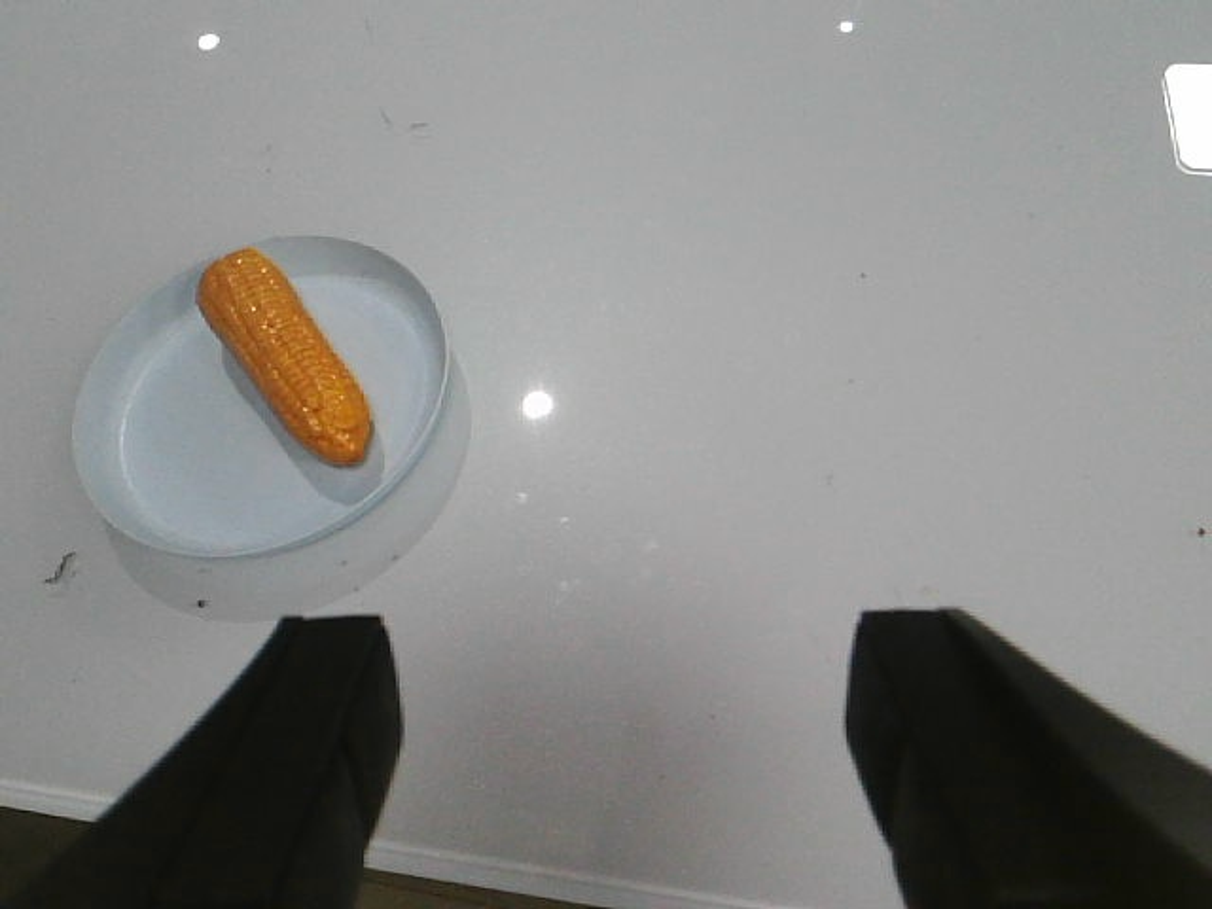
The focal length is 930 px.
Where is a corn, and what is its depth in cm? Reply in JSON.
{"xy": [250, 303], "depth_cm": 44.9}
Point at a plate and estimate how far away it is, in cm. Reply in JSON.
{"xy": [186, 463], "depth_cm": 45.8}
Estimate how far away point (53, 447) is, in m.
0.47
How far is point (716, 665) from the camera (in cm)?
38.4
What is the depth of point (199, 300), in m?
0.46
